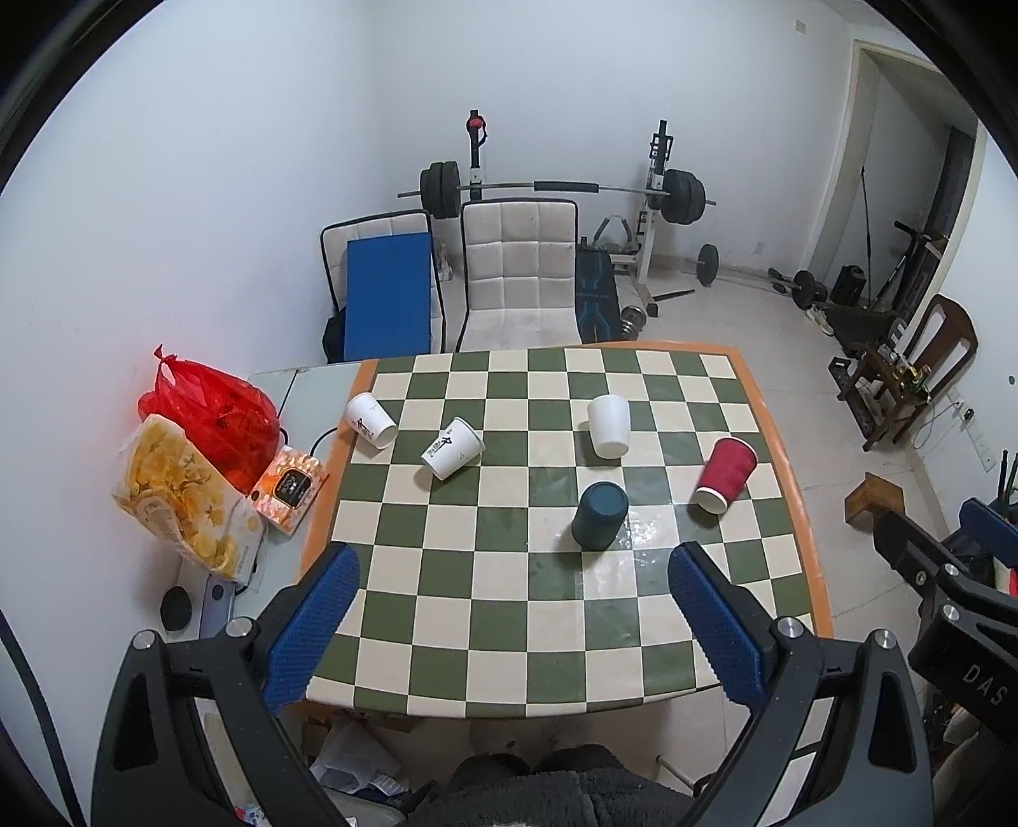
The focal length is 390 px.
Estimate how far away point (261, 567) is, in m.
0.532
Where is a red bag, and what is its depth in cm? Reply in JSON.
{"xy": [224, 415], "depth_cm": 54.9}
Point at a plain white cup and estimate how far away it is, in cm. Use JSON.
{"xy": [606, 411], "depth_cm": 62.9}
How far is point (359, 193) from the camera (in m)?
1.390
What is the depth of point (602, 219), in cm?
211.5
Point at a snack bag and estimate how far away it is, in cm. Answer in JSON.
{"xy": [210, 518], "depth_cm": 43.3}
